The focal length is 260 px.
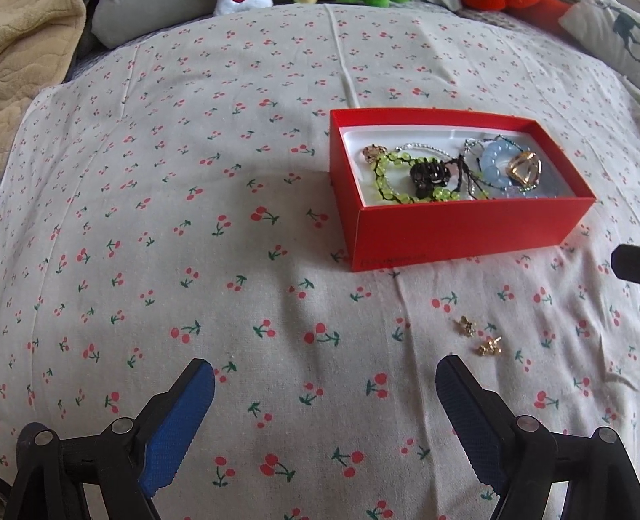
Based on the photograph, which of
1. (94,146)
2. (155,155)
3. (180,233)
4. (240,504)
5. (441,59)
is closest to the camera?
(240,504)

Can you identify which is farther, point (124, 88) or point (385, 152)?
point (124, 88)

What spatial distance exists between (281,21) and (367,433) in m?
0.496

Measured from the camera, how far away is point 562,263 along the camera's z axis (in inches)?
7.35

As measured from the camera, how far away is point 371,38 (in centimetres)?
34.5

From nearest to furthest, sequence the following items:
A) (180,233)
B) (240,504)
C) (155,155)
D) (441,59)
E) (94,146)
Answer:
(240,504) → (180,233) → (155,155) → (94,146) → (441,59)

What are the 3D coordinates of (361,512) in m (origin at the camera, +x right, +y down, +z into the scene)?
(0.019, 0.122, 0.112)

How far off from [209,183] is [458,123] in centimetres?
20.0

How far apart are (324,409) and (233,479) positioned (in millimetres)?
63

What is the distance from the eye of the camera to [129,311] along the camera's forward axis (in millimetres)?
176

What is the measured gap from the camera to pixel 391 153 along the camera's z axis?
0.186 m

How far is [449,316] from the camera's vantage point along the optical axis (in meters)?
0.172

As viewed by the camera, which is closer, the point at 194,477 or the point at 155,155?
the point at 194,477

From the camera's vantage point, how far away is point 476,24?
1.258 ft

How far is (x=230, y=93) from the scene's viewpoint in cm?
30.1

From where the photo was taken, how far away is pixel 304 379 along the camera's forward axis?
0.512ft

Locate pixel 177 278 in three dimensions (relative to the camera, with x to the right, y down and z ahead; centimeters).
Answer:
(-9.3, 1.1, 18.7)

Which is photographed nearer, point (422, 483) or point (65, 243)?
point (422, 483)

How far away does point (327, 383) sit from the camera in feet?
0.505

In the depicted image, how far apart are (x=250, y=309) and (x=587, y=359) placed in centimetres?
22.7

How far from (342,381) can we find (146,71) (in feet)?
1.557

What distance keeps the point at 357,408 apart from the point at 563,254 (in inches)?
7.80

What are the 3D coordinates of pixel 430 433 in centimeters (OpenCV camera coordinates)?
(5.7, 8.9, 13.4)
